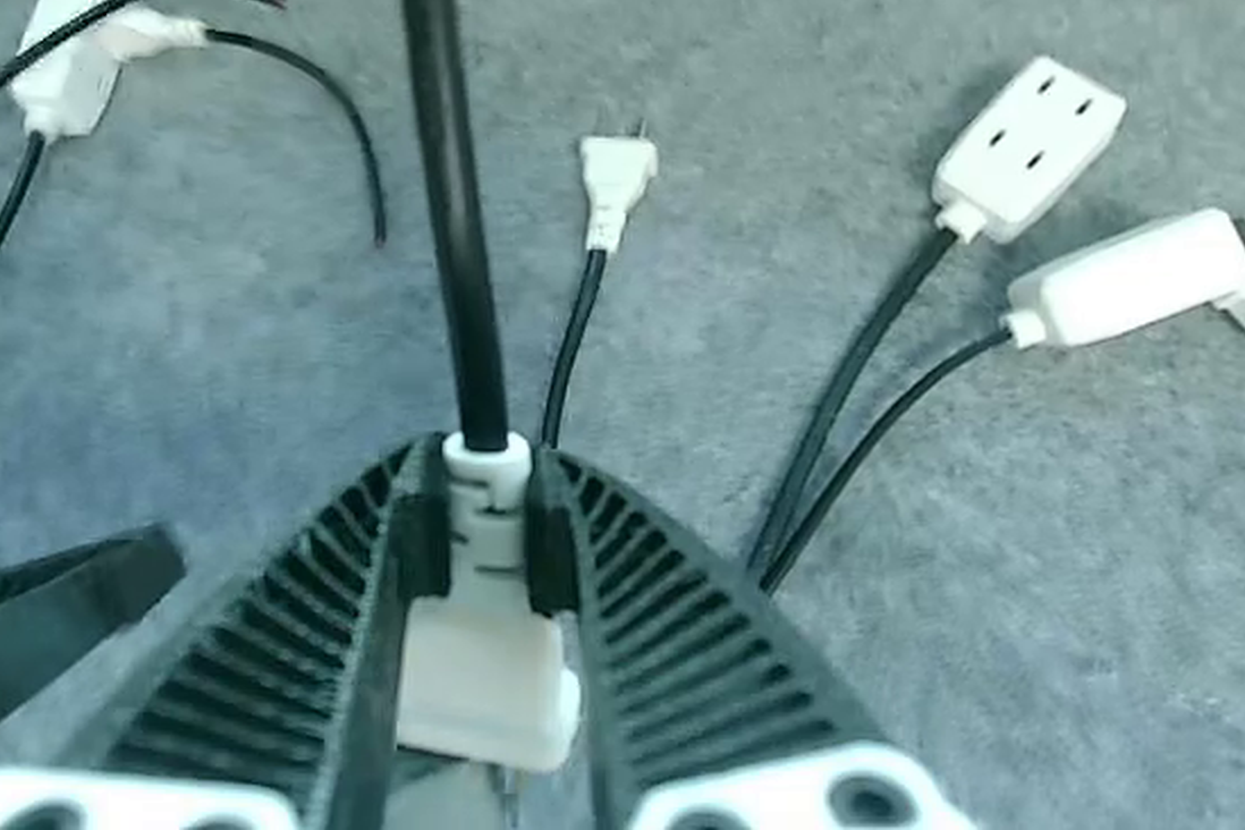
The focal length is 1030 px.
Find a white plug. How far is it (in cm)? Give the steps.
Position in the image: (1048, 125)
Opposite edges: (952, 230), (1089, 79)
Size in pixels = √((1089 - 952)² + (230 - 79)²) = 204 px
True size ≈ 6.2 cm
Depth = focal length × true size / size in pixels = 1030 × 6.2 / 204 = 31.3 cm
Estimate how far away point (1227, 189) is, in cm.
30.0
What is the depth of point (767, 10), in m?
0.370
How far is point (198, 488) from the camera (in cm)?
33.9
